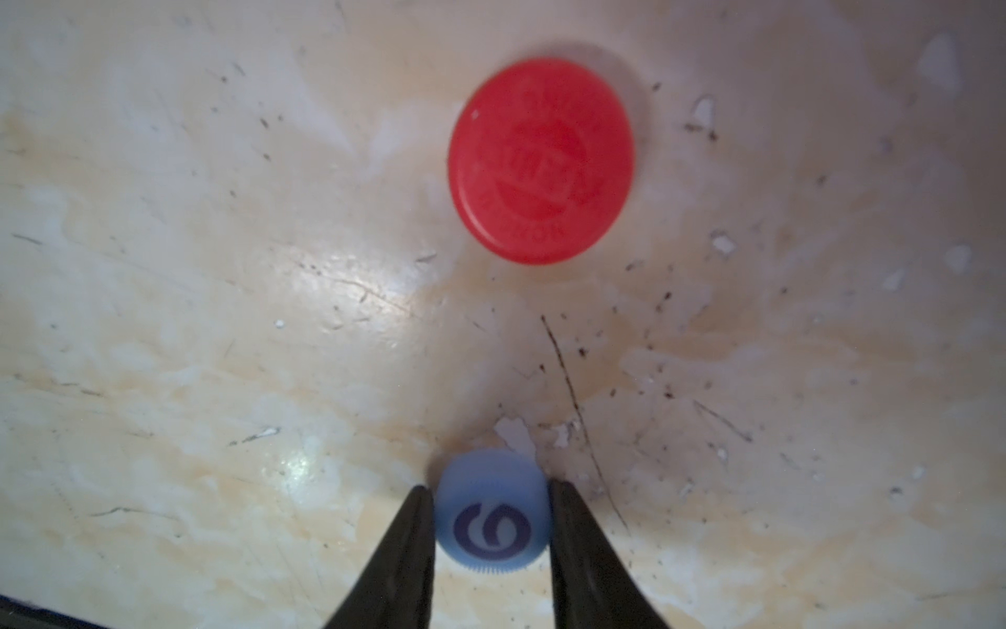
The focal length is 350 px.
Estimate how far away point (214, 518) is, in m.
0.106
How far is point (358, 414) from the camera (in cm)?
9.0
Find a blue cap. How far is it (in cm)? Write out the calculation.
Location: (490, 503)
Opposite edges: (434, 510), (550, 510)
Apparent span = 550 - 434 = 116 px
True span: about 2.9 cm
Distance = focal length * true span / apparent span = 350 * 2.9 / 116 = 8.8 cm
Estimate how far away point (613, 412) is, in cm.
8.5
